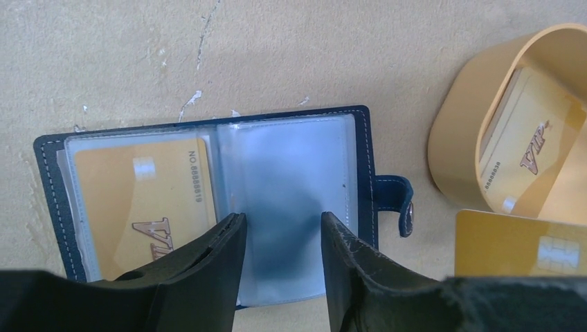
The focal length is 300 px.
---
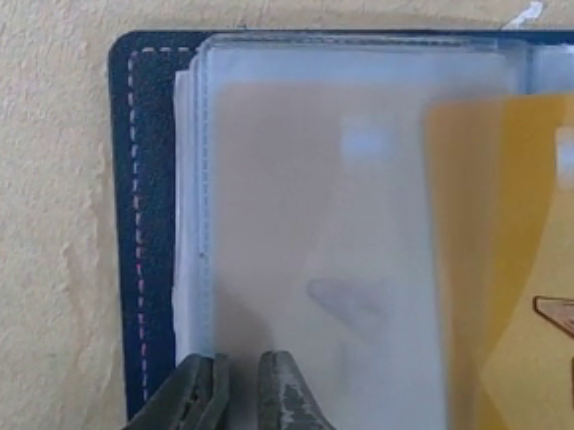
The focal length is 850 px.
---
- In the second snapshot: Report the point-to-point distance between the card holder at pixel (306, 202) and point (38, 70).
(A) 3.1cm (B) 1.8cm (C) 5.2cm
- (C)
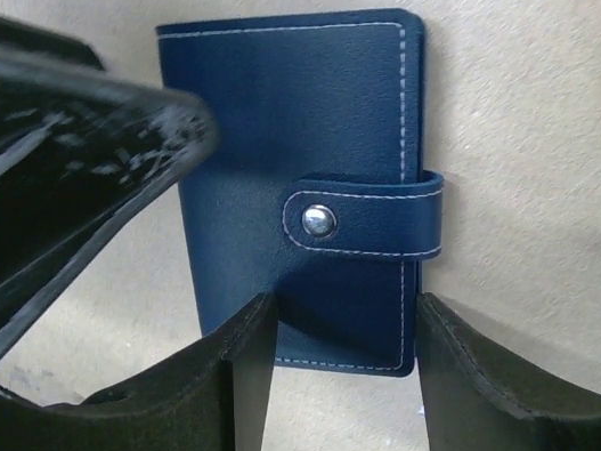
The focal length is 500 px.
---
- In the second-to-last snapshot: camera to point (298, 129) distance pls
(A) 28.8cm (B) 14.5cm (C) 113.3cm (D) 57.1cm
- (B)
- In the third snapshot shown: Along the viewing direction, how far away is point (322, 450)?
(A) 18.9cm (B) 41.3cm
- (A)
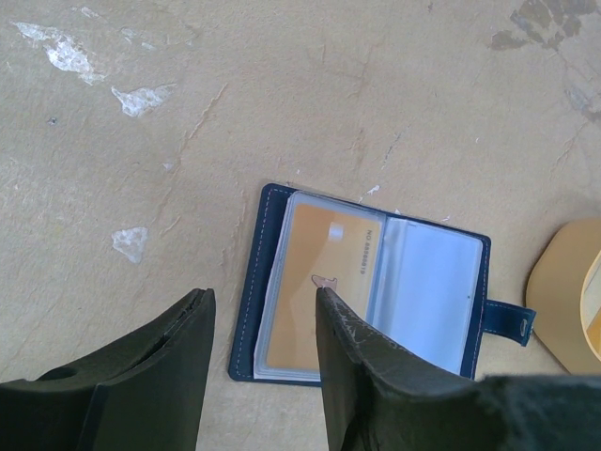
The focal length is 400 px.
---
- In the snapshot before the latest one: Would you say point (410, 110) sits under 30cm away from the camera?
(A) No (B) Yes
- (B)
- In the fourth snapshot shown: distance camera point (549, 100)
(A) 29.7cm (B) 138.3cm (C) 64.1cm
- (A)
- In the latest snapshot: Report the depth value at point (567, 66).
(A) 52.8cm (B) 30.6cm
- (B)
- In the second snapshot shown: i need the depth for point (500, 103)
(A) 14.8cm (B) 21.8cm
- (A)
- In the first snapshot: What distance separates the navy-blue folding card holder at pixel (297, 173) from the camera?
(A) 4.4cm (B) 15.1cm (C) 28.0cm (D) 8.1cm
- (B)
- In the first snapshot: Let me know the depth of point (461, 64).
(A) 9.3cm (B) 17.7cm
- (B)
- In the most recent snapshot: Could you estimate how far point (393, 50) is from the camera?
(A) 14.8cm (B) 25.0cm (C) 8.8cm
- (B)
